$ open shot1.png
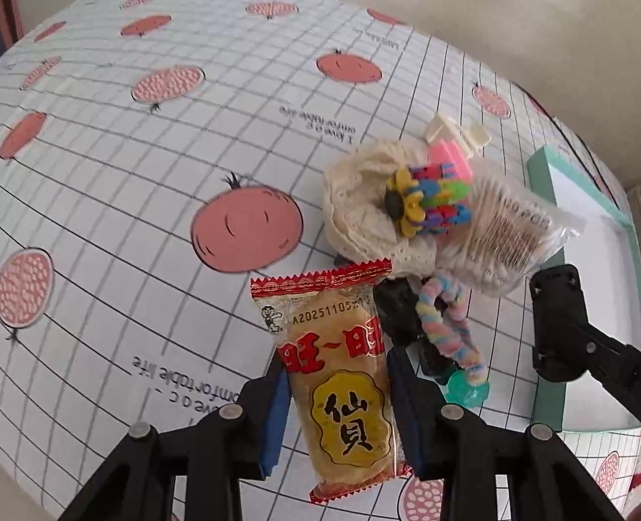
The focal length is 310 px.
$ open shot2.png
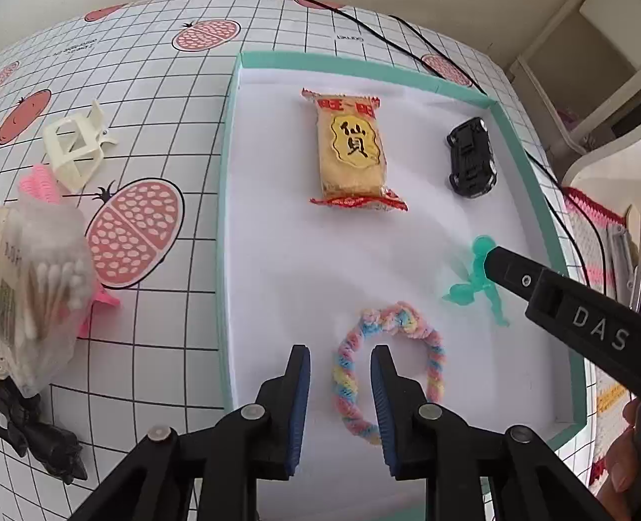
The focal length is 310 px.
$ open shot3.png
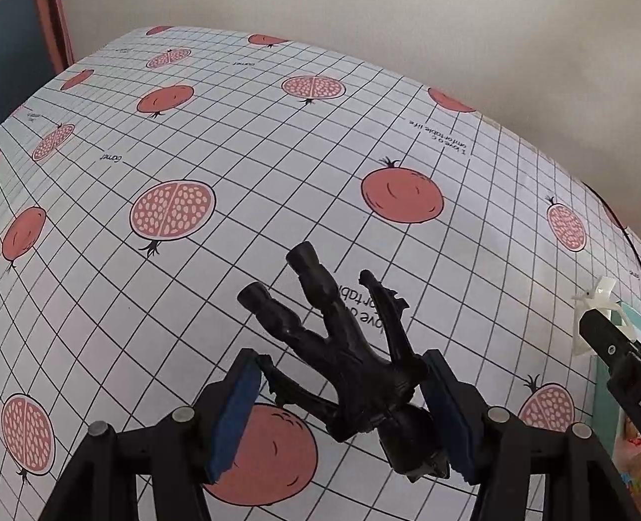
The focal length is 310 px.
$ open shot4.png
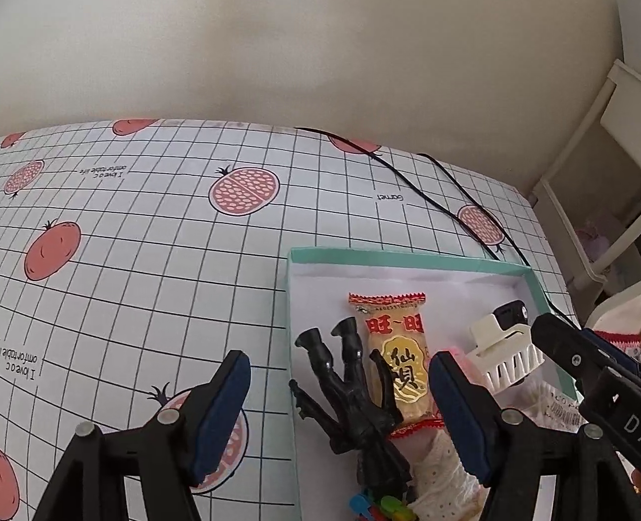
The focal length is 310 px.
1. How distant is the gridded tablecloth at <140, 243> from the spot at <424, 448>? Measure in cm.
Approximately 26.0 cm
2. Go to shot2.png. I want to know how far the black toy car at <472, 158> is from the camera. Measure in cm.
Approximately 19.5 cm
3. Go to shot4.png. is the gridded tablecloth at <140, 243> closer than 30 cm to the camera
Yes
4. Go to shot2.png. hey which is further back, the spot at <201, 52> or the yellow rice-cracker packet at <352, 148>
The spot at <201, 52>
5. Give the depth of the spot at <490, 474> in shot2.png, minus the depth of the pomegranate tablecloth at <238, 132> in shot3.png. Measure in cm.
-20.4 cm
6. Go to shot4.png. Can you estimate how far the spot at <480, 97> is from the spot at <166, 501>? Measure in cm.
Approximately 50.3 cm
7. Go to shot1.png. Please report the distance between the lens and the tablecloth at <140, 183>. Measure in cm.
Approximately 17.9 cm
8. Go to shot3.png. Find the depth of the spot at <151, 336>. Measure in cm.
Approximately 16.6 cm
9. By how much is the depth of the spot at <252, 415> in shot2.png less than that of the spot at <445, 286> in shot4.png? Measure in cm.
17.2 cm
